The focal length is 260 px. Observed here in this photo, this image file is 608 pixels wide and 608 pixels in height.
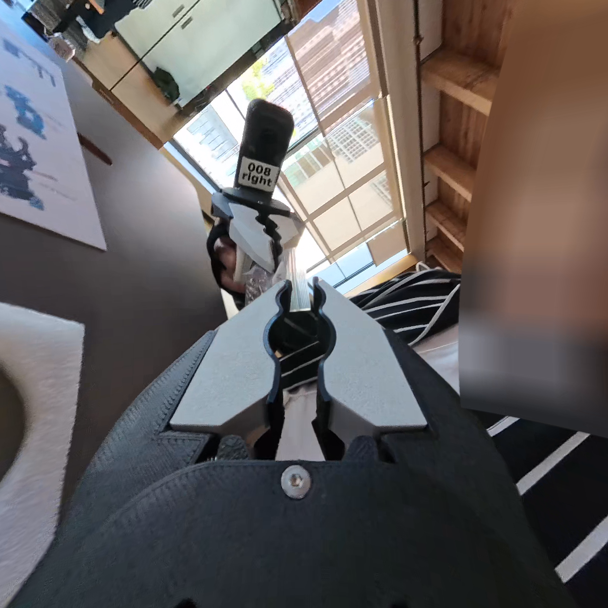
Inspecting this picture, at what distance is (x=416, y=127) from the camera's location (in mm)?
3533

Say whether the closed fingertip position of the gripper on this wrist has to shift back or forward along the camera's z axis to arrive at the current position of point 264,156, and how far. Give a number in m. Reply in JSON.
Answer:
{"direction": "forward", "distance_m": 0.107}

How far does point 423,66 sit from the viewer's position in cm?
292.2

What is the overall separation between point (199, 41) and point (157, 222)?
2.597 metres

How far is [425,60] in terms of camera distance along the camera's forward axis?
294.0 centimetres

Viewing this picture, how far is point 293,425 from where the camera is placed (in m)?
0.253

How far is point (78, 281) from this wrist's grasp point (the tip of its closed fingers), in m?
0.160

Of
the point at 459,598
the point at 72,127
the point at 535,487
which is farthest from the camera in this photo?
the point at 72,127

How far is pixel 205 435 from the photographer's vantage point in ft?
0.205

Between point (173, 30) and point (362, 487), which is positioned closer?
point (362, 487)

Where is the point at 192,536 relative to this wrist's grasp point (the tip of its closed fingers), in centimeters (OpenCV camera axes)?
(-1.8, 5.4, -10.9)

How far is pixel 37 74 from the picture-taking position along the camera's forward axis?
0.266m

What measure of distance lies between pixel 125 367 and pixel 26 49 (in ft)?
1.228

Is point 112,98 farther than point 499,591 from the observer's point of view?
Yes

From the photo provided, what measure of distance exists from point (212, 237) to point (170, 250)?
0.355ft

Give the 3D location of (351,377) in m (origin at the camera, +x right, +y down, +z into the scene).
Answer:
(0.014, 0.022, 0.076)

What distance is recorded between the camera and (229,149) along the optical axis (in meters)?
3.265

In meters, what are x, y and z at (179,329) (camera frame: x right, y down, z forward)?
(-0.118, 0.025, 0.243)

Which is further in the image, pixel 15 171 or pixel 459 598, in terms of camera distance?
pixel 15 171

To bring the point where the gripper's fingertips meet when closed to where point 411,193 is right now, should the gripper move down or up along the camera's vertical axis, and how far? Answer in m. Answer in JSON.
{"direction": "up", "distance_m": 1.922}

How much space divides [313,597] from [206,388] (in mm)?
50

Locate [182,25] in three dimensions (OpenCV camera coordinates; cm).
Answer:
(-88.8, -203.8, 186.9)

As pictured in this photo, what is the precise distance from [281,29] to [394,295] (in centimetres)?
281.9

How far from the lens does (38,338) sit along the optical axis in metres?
0.131

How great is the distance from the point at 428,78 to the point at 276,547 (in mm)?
4138

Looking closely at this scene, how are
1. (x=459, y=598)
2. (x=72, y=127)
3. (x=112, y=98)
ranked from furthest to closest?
(x=112, y=98), (x=72, y=127), (x=459, y=598)

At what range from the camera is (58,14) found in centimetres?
211.5
